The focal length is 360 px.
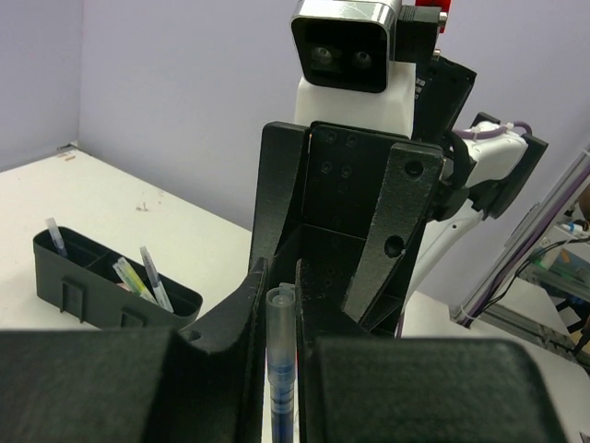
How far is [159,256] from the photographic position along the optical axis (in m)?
0.664

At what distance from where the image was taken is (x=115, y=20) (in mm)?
760

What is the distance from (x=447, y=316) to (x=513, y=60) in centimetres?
52.4

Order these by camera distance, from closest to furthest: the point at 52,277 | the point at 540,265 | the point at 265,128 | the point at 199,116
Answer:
1. the point at 265,128
2. the point at 52,277
3. the point at 199,116
4. the point at 540,265

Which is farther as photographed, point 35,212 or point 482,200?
point 35,212

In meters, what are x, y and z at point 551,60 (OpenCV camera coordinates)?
(0.412, -0.269, 0.584)

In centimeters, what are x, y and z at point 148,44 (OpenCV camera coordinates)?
(-32.5, -38.4, 76.3)

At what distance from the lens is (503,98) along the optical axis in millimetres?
626

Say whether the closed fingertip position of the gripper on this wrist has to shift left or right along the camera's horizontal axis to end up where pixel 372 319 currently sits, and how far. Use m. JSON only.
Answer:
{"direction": "right", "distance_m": 0.042}

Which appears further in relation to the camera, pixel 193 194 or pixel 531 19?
pixel 193 194

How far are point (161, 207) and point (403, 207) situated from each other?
2.396 feet

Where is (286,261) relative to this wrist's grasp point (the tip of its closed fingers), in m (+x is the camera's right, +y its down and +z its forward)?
(0.001, -0.006, 0.027)

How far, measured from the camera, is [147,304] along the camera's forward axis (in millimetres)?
451

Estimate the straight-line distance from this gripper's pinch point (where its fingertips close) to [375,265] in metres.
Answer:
0.040

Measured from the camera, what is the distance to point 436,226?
0.494m

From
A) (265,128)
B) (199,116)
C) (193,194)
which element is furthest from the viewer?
(193,194)

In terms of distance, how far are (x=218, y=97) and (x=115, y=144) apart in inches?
12.61

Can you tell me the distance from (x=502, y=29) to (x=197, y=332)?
70.7cm

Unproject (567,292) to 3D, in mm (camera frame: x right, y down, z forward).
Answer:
(851, 216, 1133)

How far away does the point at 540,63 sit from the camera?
58.9 centimetres

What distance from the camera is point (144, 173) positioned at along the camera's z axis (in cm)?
90.1

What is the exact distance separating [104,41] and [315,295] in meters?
0.913

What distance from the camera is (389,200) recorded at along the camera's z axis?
0.151 m

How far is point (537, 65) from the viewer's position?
59.2 centimetres

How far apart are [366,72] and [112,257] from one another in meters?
0.466

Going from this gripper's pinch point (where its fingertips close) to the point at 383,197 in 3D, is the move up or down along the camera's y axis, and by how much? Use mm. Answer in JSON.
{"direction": "up", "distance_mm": 36}

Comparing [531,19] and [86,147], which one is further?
[86,147]
